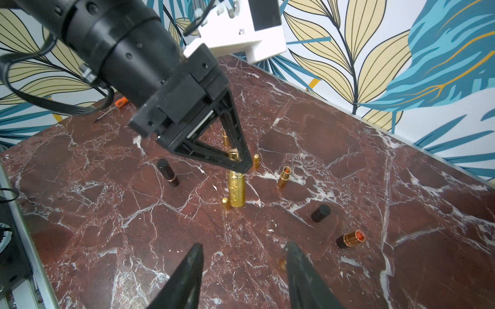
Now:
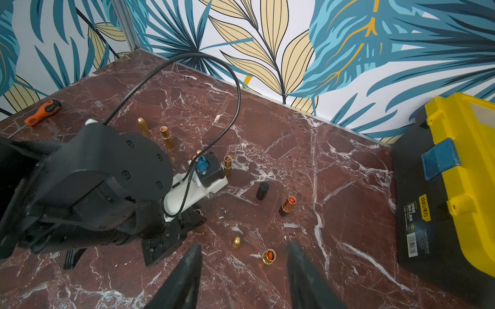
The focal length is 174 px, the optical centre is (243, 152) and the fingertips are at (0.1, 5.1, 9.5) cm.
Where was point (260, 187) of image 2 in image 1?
[319, 209]
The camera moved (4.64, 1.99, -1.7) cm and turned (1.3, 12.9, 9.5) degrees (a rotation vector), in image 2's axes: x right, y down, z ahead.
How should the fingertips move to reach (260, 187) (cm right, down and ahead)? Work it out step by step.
Match in image 1: (319, 209)
Lens distortion: small
Corrected for the turn = (319, 209) rotated by (-1.3, -12.9, -9.5) degrees = (284, 200)
Parallax in x = 284 - 260 = 24 px
Pixels from centre = 284 - 243 = 41 px
Depth = (focal length * move right - pixels from centre * move ahead) / parallax = (174 * 4.64 - 41 * (-1.7)) / 24 = (807.36 - (-69.7)) / 24 = 877.06 / 24 = 36.5 cm
Right of the camera ≈ 3.7 cm
Down from the camera ≈ 6.8 cm
From the fingertips = (right, down, depth) - fingertips = (3.7, 6.8, 36.5) - (0.1, 5.1, 9.5) = (3.6, 1.7, 27.0) cm
Between the fingers? no
